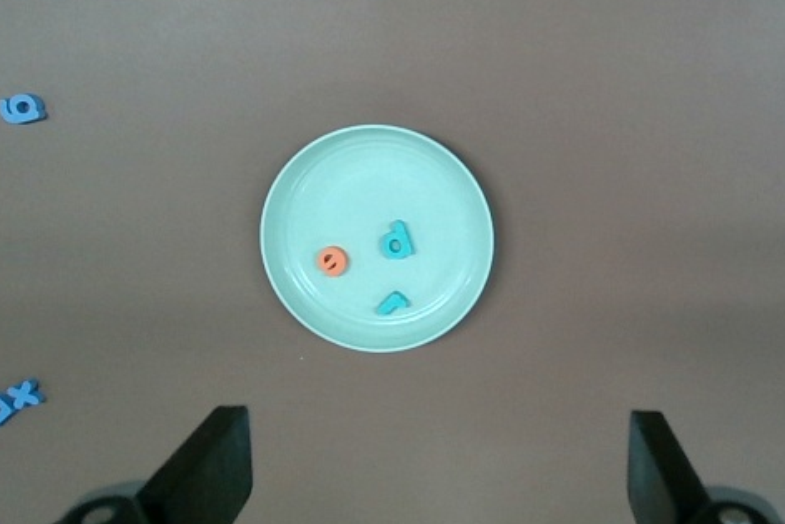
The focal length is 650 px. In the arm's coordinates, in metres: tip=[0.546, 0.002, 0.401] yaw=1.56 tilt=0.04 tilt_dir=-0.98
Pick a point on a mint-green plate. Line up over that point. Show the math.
Mint-green plate: at (368, 178)
Going straight down, the gripper lands at: (484, 200)
Gap right in the image ≈ -0.101 m
Gap up in the image ≈ 0.016 m
Image right, in the arm's axes = (cos(yaw), sin(yaw)) = (cos(1.56), sin(1.56)) = (0.011, 1.000)
Image up, in the arm's axes = (-sin(yaw), cos(yaw)) = (-1.000, 0.011)
Move = gap right × image right + gap up × image up = -0.101 × (0.011, 1.000) + 0.016 × (-1.000, 0.011) = (-0.017, -0.101) m
Target = tip + move = (0.546, 0.002) + (-0.017, -0.101) = (0.529, -0.099) m
Length of the move = √((-0.017)² + (-0.101)²) = 0.102 m
Already lined up (within 0.02 m)? 0.102 ≥ 0.02, so no
